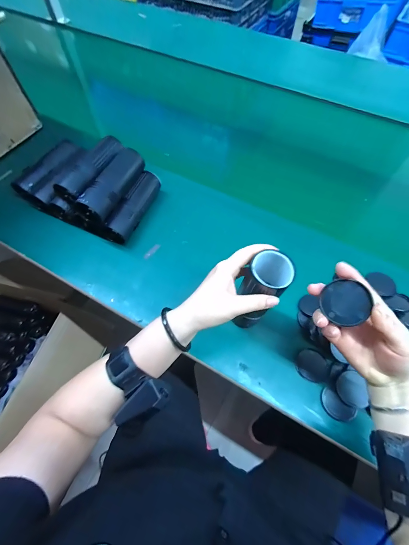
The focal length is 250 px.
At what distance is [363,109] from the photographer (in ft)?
4.755

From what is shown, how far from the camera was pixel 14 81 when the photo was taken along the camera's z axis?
631mm

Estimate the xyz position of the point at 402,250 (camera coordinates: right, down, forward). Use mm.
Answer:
(1485, -163, 1905)

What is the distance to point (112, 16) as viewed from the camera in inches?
45.59

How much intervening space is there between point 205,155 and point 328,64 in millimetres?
871

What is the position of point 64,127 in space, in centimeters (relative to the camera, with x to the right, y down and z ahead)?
(-40.5, -41.9, 74.1)

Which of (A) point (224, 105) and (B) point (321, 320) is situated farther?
(A) point (224, 105)

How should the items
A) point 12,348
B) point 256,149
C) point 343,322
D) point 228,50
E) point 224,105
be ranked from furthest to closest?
point 256,149 → point 224,105 → point 228,50 → point 12,348 → point 343,322

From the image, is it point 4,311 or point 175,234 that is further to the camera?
point 4,311

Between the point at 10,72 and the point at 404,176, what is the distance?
2209 millimetres

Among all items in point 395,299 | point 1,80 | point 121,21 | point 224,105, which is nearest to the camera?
point 395,299

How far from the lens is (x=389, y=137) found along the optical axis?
1513mm

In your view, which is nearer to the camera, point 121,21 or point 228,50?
point 121,21

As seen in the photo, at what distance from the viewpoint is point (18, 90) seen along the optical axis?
637 millimetres

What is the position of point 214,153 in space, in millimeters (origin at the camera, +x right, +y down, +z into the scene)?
(75, -868, 1870)

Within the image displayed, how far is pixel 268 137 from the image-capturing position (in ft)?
5.943

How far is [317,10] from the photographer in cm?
146.4

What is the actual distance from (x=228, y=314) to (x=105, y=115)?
1.642 metres

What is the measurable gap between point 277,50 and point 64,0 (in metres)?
1.053

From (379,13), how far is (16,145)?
5.458 feet

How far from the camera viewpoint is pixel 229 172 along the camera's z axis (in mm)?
1949

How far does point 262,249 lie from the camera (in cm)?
31.6

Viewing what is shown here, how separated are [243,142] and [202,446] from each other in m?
1.922
